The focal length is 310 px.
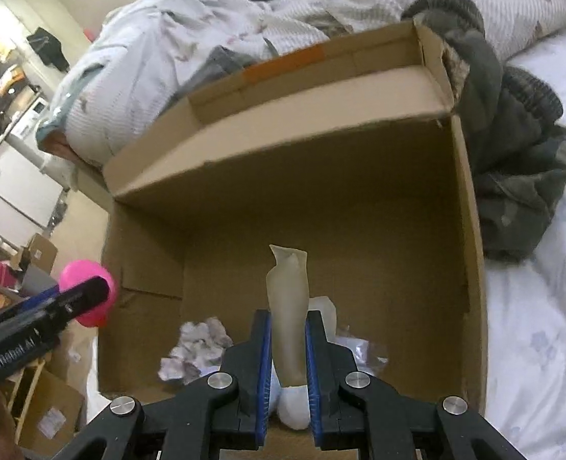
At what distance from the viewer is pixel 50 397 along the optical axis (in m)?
0.817

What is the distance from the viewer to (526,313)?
0.185m

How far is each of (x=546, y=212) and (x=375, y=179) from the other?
14.4 cm

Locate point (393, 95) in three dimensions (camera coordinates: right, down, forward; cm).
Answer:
(7.3, -9.0, 18.6)

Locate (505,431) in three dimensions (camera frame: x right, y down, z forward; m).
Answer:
(0.159, 0.142, 0.147)

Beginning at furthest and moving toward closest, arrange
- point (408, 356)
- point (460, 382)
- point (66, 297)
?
point (408, 356)
point (460, 382)
point (66, 297)

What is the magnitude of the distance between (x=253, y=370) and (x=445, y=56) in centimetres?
18.0

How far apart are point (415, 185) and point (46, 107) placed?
3.339 metres

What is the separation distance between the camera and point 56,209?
2.207 m

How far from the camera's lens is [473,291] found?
0.129 m

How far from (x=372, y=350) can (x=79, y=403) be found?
1.307 m

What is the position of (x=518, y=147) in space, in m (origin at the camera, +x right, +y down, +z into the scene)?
(0.182, -0.066, 0.187)

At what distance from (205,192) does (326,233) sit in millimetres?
107

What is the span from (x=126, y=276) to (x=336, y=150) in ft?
0.714

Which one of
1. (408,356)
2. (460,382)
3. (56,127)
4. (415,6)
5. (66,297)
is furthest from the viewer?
(56,127)

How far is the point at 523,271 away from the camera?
202 mm

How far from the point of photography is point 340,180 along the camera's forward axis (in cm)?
22.4

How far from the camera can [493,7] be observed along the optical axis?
0.282 meters

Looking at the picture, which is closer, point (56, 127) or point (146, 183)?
point (146, 183)

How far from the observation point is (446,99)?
0.483 ft

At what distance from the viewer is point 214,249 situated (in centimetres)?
32.2

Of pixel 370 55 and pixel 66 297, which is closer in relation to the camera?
pixel 66 297
